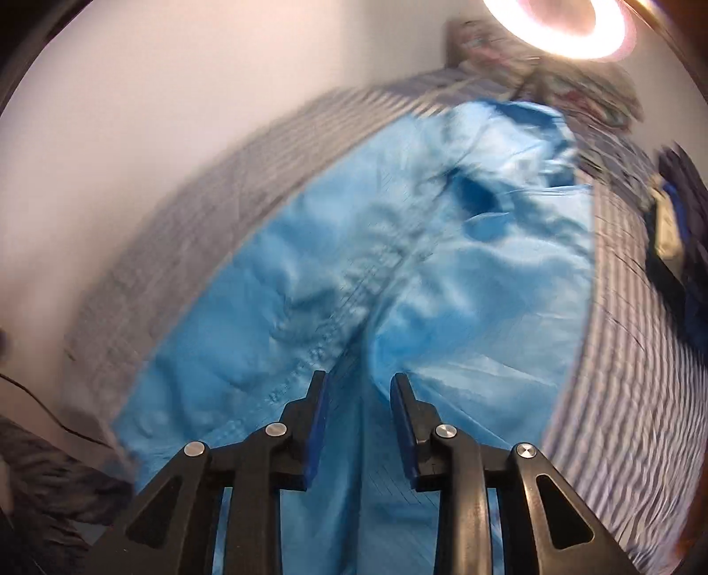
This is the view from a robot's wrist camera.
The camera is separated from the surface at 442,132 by 35.6 centimetres.
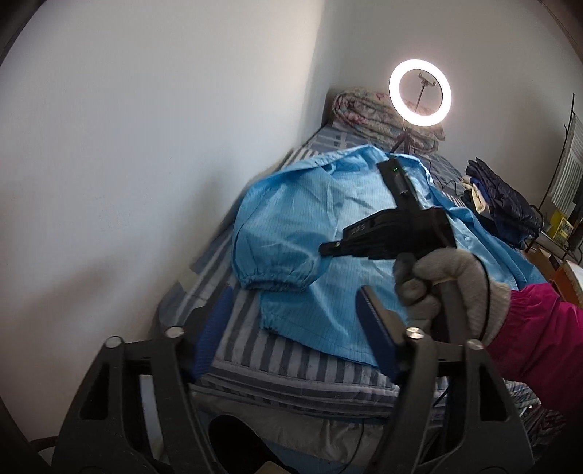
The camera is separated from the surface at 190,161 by 25.1 centimetres.
